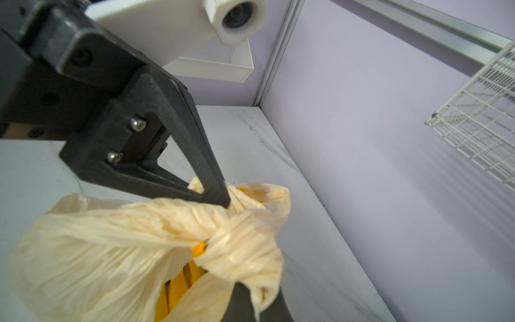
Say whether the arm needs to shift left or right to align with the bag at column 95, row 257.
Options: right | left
left

